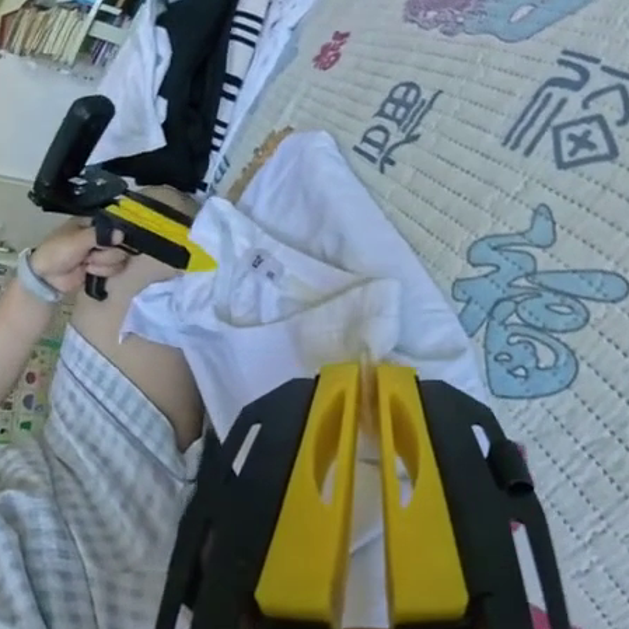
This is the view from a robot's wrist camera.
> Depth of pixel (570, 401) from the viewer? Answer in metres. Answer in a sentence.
Measured from the camera, pixel (570, 401) is 0.118 metres away.
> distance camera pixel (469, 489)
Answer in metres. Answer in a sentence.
The camera sees pixel (469, 489) at a depth of 0.070 metres.
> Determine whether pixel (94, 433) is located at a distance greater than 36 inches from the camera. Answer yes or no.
no
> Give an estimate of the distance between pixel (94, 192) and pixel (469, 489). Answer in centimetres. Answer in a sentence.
The real-world distance between pixel (94, 192) and pixel (469, 489) is approximately 35.7 centimetres.
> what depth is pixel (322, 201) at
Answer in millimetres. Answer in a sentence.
Along the camera's viewing axis, pixel (322, 201) is 258 millimetres out.
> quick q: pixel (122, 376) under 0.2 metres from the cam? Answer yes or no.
no
